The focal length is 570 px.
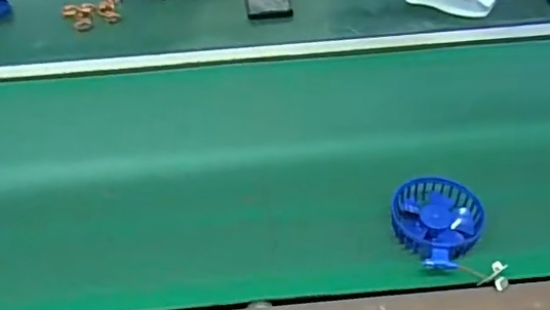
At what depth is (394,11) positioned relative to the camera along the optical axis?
91.7 cm

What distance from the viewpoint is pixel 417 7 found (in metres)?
0.923

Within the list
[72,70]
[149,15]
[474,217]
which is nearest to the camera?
[474,217]

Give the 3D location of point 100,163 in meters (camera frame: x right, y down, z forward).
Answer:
(-0.226, 0.011, 0.736)

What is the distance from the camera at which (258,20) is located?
912 millimetres

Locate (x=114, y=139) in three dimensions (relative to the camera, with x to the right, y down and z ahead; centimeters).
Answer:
(-20.7, -2.1, 73.3)

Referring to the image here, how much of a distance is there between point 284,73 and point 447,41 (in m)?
0.262

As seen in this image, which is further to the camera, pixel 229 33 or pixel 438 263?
pixel 229 33

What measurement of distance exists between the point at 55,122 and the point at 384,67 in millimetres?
474

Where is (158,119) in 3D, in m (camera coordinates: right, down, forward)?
(-0.153, -0.047, 0.745)

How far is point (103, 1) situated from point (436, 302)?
73.2 centimetres

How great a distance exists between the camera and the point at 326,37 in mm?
880

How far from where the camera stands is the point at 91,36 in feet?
2.931

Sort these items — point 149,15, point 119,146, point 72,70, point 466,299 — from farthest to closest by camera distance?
point 149,15 → point 72,70 → point 119,146 → point 466,299

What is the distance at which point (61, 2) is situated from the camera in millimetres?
968

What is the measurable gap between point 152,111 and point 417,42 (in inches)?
16.18

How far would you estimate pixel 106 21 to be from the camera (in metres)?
0.922

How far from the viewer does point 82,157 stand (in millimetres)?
739

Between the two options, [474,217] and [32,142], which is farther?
[32,142]

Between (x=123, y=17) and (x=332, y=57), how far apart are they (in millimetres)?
355

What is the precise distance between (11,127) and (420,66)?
1.924ft

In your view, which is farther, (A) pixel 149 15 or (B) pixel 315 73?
(A) pixel 149 15

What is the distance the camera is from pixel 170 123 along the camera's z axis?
75.4 centimetres
